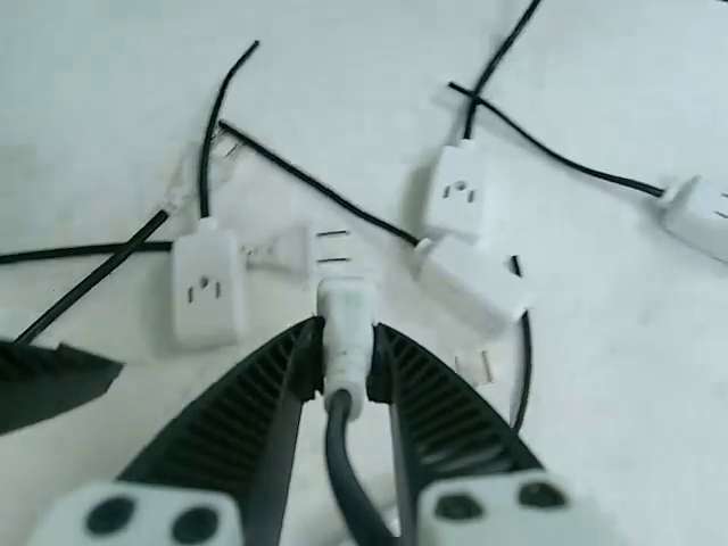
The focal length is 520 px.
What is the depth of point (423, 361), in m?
0.117
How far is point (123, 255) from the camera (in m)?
0.252
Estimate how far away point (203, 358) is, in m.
0.236
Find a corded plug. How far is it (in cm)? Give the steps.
Position in the image: (696, 205)
Edges: (694, 178), (694, 247)
Apparent size = 247 - 178 = 69 px
True size ≈ 3.5 cm
Distance = focal length × true size / apparent size = 520 × 3.5 / 69 = 26.4 cm
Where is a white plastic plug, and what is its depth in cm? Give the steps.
Position in the image: (471, 283)
Edges: (418, 247), (519, 317)
Apparent size = √((519 - 418)² + (317 - 247)²) = 123 px
True size ≈ 5.6 cm
Distance = focal length × true size / apparent size = 520 × 5.6 / 123 = 23.7 cm
